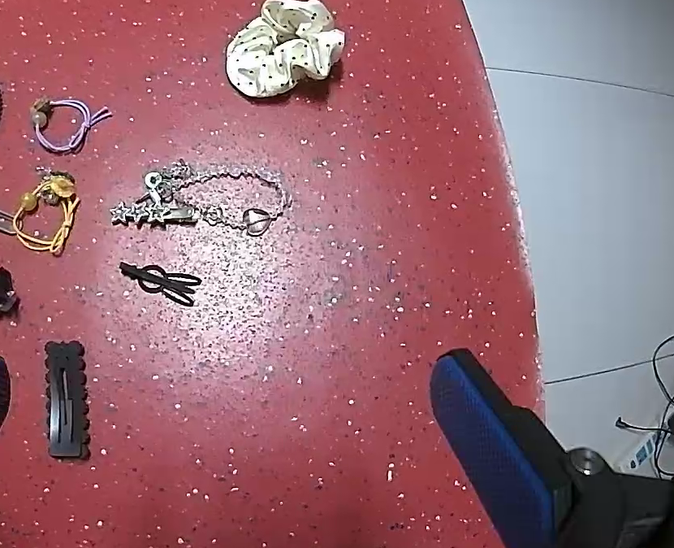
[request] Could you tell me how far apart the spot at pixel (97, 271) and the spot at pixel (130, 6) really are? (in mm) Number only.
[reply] 253
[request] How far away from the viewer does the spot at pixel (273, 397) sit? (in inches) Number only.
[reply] 12.5
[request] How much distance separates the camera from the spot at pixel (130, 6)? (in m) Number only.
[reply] 0.380
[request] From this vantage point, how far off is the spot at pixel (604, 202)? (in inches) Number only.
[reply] 43.8
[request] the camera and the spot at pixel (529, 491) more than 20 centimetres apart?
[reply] No.
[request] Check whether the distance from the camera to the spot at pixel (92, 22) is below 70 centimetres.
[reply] Yes.
